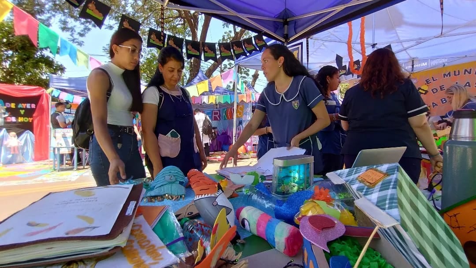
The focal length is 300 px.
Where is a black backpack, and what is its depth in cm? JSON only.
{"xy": [86, 120], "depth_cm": 184.5}
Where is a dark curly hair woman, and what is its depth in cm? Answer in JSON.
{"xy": [386, 115], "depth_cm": 191.4}
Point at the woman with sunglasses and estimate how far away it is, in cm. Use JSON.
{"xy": [115, 111], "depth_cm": 178.9}
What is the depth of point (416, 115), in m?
1.84
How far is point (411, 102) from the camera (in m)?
1.84
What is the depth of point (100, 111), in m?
1.64
